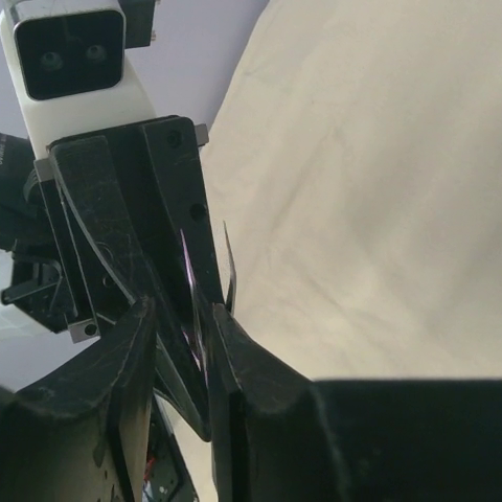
Measure the sideways offset of the beige cloth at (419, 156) from the jaws. Tell me briefly. Just about 207 millimeters to the right.
What distance along the pointing axis separates the jaws from the beige cloth? Tell me briefly. 238 millimeters ahead.
